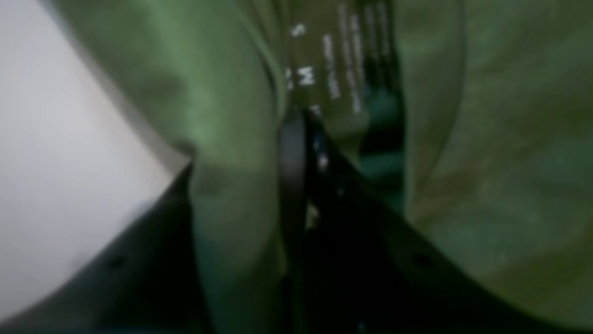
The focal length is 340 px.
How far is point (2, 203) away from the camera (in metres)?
0.100

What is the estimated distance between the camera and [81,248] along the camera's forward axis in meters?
0.111

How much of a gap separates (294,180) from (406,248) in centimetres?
4.0

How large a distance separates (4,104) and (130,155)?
3.9 cm

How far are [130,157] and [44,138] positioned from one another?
25 millimetres

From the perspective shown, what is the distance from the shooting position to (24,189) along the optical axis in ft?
0.329

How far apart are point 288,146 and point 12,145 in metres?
0.083

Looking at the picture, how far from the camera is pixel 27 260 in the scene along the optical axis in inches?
4.17

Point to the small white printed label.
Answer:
[337,63]

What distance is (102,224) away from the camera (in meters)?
0.111

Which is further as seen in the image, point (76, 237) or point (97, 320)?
point (76, 237)

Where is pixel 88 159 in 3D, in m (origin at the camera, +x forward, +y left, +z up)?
(0.105, 0.067, 0.002)

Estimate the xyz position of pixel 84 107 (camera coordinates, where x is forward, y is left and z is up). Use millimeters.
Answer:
(101, 66, 18)

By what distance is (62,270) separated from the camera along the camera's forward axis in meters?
0.111

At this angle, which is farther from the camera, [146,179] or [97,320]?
[146,179]

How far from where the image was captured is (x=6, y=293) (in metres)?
0.108

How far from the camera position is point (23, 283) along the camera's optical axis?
0.355 feet
